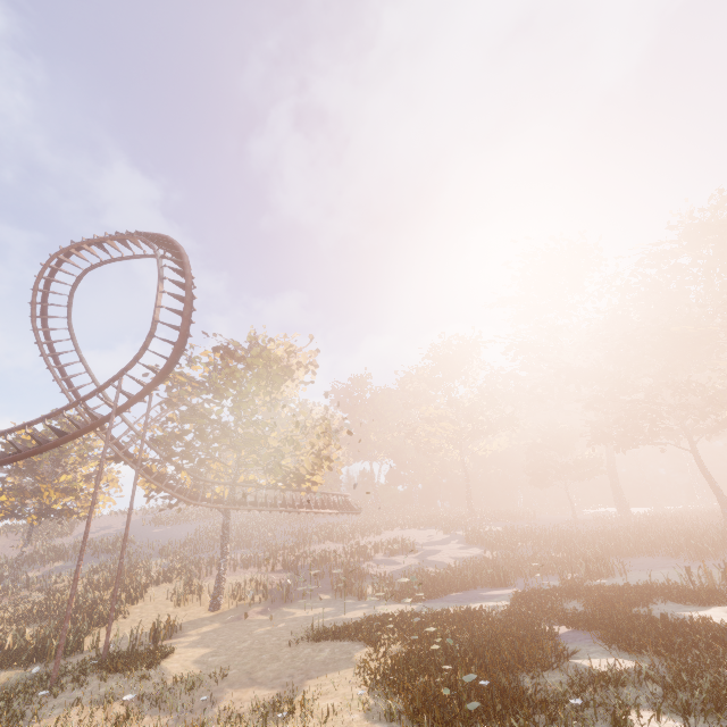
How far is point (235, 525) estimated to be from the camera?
54938mm

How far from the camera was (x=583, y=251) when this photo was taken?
5197 cm

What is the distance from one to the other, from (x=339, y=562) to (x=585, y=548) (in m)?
20.8

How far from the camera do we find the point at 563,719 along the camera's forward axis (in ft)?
21.1

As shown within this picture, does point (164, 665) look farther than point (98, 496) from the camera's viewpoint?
No

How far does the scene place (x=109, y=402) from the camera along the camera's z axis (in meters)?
18.0

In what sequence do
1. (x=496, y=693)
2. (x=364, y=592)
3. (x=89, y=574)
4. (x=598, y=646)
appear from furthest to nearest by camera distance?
1. (x=89, y=574)
2. (x=364, y=592)
3. (x=598, y=646)
4. (x=496, y=693)

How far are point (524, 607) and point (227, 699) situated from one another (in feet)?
41.0

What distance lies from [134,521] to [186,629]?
50.0 m

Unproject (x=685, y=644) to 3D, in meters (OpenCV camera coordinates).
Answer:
(8.28, 7.23, 9.34)

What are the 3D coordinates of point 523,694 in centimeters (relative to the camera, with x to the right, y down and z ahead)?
(322, 669, 734)

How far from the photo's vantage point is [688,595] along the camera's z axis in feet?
48.7

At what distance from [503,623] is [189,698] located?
36.7 feet

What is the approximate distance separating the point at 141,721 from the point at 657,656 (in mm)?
13520

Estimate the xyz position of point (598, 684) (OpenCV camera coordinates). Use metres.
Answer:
(4.86, 6.65, 7.54)

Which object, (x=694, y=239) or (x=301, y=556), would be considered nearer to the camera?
(x=301, y=556)

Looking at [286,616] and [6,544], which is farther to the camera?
[6,544]

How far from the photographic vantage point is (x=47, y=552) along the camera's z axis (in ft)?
141

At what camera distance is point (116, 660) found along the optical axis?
14.5 meters

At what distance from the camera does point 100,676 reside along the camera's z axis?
13070 mm

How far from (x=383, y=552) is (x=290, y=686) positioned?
1094 inches

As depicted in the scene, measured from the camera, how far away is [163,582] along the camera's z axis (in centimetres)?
3136

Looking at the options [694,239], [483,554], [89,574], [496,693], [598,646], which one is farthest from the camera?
[694,239]
